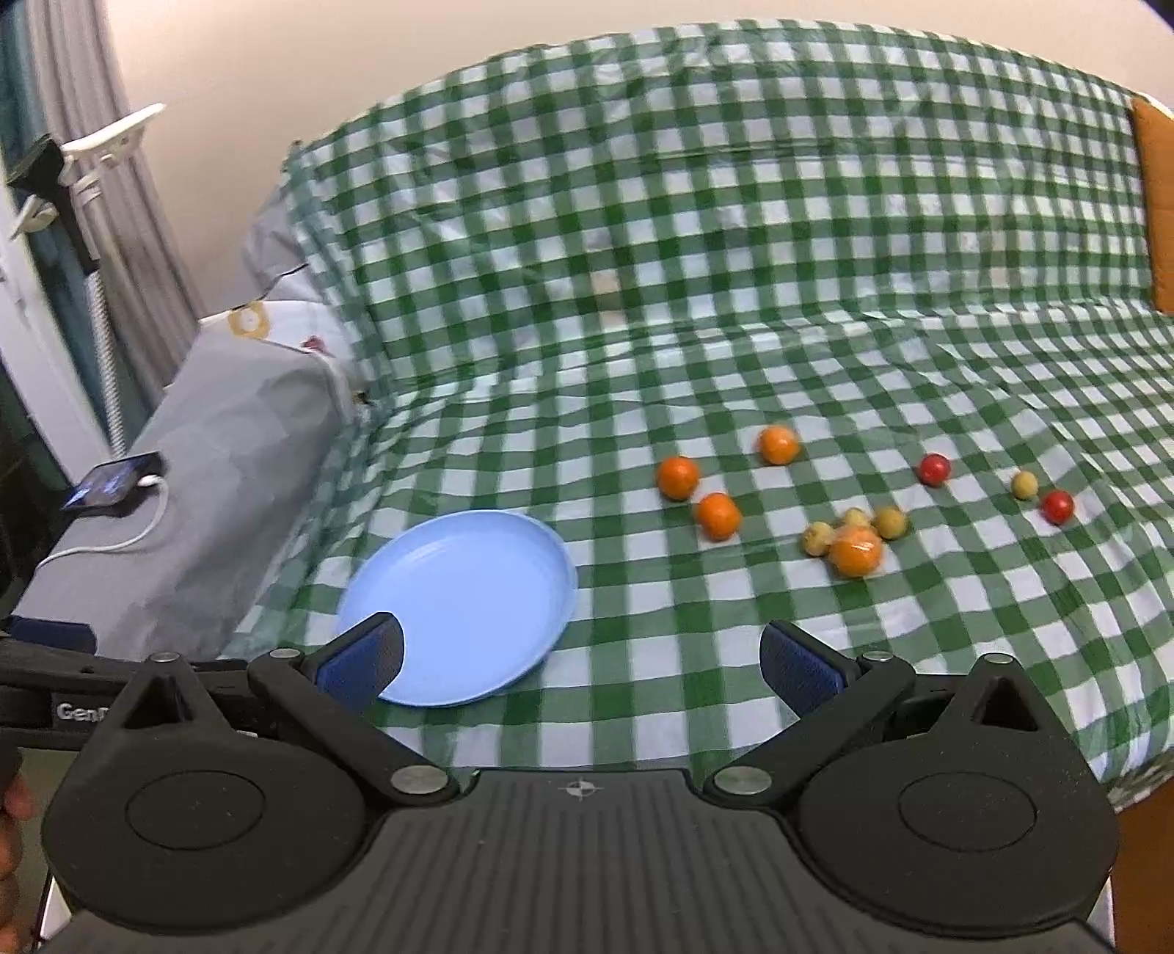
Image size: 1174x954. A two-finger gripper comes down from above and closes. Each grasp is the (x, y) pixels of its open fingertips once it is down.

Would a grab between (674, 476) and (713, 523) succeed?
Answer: No

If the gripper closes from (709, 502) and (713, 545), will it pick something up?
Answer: Yes

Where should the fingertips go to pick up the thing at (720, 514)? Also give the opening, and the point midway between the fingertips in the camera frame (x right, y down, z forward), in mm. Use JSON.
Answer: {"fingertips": [[688, 528], [747, 517]], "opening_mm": 49, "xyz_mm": [109, 26, 430]}

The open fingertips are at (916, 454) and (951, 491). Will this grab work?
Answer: Yes

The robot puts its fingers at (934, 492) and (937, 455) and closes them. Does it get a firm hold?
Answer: Yes

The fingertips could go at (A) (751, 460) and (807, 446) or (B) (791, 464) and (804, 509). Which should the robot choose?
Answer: A

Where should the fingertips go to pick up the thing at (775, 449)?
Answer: [[737, 456], [813, 439]]

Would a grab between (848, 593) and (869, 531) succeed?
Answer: Yes

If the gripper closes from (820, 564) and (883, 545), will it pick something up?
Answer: Yes

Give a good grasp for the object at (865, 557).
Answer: [[825, 568], [886, 556]]

